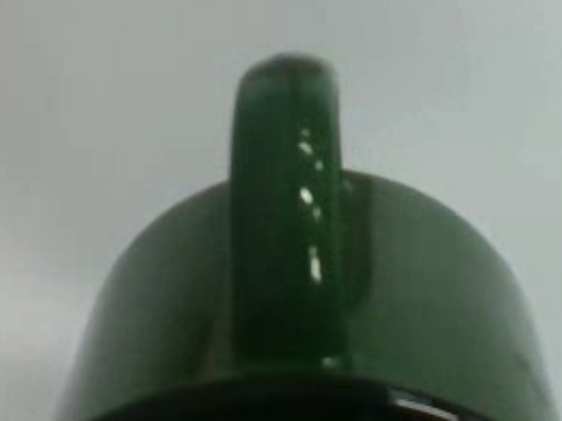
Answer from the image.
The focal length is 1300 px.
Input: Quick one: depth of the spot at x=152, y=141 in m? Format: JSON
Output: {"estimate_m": 0.339}
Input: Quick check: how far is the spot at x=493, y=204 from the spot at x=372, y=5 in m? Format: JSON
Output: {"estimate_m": 0.061}
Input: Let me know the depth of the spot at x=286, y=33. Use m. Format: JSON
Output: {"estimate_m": 0.343}
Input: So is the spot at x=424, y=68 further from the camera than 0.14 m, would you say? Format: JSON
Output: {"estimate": true}
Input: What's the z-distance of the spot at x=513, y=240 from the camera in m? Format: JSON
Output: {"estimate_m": 0.339}
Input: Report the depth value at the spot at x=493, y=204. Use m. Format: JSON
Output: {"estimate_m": 0.341}
